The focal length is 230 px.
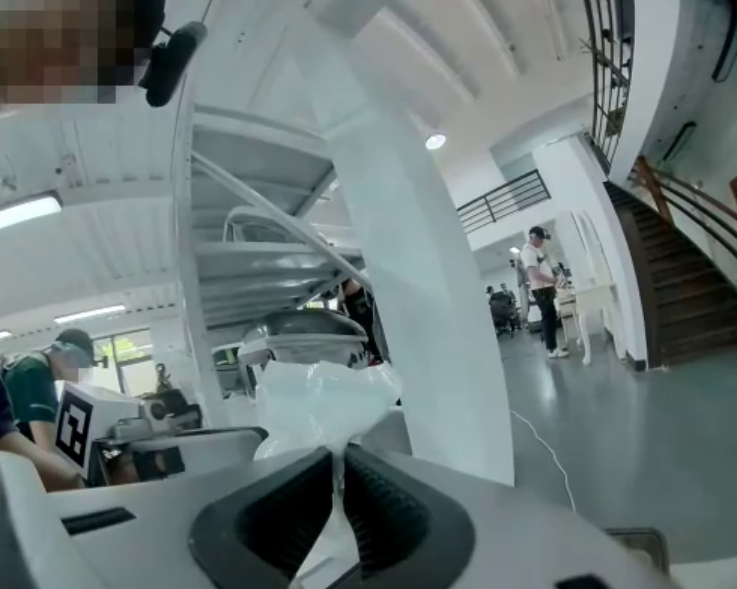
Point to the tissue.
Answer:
(313,392)

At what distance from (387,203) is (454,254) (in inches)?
7.63

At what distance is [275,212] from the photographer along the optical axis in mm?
500

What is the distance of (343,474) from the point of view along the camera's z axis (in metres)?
0.084

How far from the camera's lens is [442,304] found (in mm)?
456

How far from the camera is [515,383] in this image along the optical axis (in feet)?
6.145

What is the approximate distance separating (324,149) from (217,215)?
1.600ft

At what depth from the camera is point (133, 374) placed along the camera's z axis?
7.871 ft

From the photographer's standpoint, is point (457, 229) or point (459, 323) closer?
point (459, 323)

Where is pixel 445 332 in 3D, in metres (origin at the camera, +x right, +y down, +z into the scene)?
(0.160, 0.076, 0.454)

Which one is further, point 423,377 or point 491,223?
point 491,223

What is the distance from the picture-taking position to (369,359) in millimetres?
649

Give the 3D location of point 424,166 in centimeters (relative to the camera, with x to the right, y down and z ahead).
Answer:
(14.9, -33.6, 56.7)

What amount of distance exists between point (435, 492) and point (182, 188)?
55.3 cm

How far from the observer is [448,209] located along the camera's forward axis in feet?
1.844

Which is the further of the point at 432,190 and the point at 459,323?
the point at 432,190

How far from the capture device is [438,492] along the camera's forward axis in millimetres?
55

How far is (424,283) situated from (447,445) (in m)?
0.376
